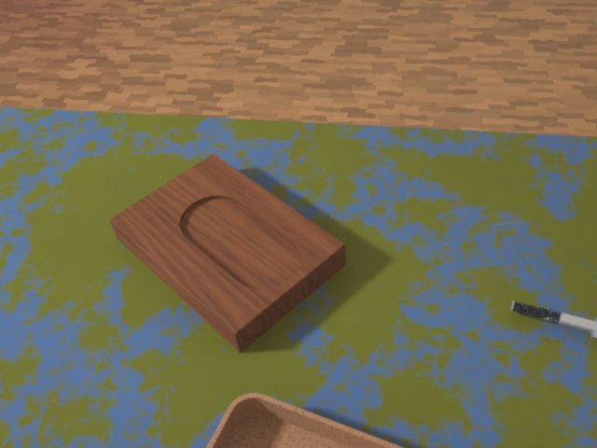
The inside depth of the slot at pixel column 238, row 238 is 3 millimetres.
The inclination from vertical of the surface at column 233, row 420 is 1°.
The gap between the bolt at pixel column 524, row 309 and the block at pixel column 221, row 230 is 111 millimetres.
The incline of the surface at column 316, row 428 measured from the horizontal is 89°.
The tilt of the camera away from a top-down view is 43°.
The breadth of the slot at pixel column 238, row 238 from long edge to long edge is 48 millimetres.
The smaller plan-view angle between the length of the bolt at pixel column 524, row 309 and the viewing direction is 63°.
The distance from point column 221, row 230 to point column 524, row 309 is 206 millimetres.
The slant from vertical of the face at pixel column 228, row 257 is 90°.
